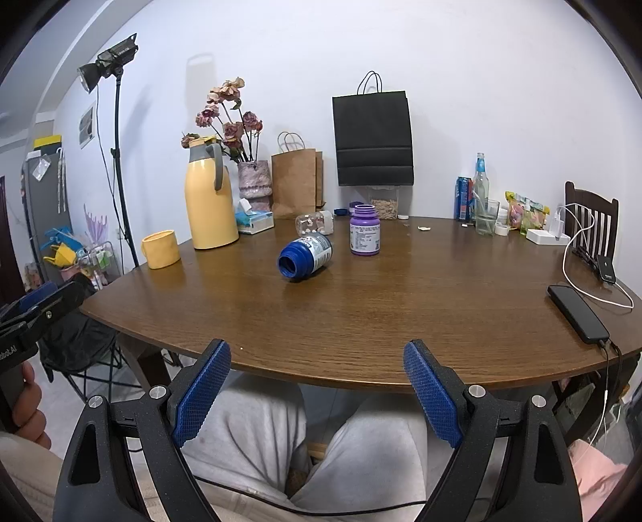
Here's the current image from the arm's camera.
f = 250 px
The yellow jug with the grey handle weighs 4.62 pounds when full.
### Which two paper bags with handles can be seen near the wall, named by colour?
A black one and a brown one

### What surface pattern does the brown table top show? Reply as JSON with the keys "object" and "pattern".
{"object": "table top", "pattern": "wood grain"}

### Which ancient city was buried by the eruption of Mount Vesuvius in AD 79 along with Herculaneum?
Pompeii

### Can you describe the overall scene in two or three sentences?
Someone in light-coloured trousers is sitting at a wooden table in a white-walled room, with black grippers in view. The table holds assorted containers, a vase of flowers and some electronics with cables. A lamp on a tall black stand is at the left, and a dark chair is at the far right.

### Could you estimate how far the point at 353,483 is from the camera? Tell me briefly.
About 206 mm from the camera.

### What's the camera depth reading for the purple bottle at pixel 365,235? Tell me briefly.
483 mm.

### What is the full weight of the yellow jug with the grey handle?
4.62 pounds

